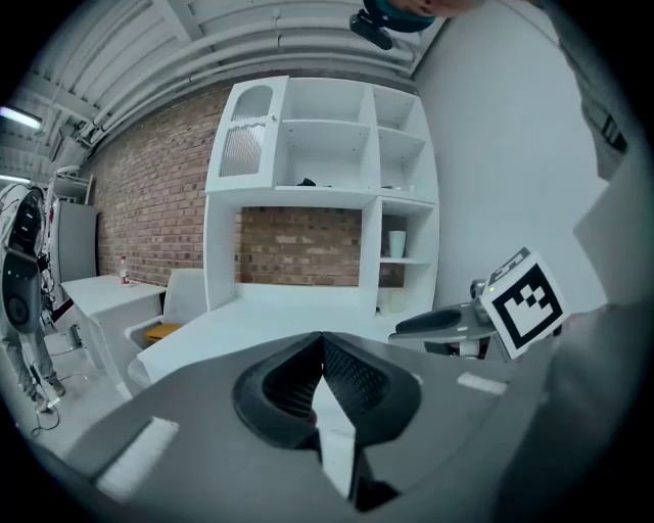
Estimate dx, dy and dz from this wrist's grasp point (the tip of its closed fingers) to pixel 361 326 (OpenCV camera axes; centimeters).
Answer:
(13.5, 20.1, 44.6)

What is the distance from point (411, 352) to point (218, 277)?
0.793 meters

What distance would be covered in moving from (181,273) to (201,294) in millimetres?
219

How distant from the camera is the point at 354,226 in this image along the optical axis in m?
0.891

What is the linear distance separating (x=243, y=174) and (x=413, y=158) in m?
0.839

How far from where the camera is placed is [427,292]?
62.7cm

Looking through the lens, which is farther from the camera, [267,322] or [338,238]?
[338,238]

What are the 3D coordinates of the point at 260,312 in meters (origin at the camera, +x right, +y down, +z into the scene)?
(-0.286, 0.234, 0.645)

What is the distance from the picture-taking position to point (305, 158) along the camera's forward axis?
0.768 m

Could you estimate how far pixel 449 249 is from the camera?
84.8 centimetres

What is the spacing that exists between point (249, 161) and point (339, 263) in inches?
26.93

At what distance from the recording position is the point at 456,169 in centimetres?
71.1

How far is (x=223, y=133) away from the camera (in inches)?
19.66

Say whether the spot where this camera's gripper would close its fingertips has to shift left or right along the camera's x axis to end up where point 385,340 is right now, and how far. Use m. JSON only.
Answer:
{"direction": "right", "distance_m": 0.193}

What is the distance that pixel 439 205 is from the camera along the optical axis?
90.7 centimetres

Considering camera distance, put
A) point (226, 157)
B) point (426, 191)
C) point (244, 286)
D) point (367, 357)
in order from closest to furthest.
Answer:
point (367, 357), point (226, 157), point (426, 191), point (244, 286)

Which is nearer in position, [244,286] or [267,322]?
[267,322]

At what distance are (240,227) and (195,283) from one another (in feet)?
1.548

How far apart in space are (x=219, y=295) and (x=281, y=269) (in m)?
0.368

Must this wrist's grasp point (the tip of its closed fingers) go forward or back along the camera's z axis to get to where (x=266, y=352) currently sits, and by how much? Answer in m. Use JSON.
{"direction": "back", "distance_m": 0.035}

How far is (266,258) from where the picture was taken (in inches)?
34.65

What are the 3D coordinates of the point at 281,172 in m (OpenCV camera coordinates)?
(-0.193, -0.401, 0.636)

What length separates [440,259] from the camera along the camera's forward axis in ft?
3.026

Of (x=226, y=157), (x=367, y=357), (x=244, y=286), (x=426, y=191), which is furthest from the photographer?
(x=244, y=286)

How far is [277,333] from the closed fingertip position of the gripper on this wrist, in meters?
0.459

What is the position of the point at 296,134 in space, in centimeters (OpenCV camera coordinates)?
(-12.8, -60.0, 61.0)

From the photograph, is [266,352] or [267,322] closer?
[266,352]
